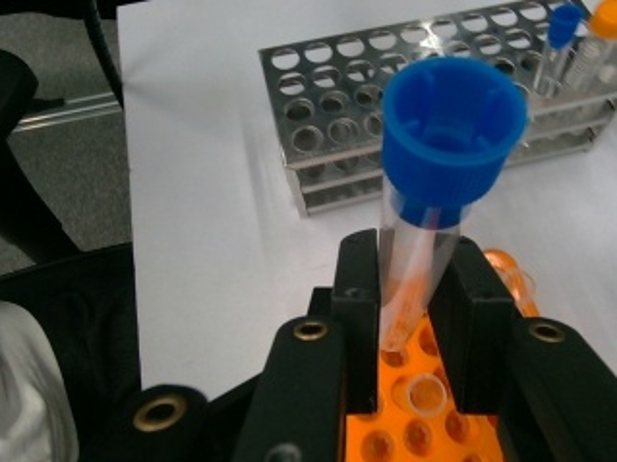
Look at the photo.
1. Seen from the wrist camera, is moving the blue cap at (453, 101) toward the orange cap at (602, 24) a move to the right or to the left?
right
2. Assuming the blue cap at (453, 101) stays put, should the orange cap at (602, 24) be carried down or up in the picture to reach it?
down
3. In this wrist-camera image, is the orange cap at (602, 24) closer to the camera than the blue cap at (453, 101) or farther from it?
farther
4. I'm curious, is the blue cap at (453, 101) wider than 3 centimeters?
nope
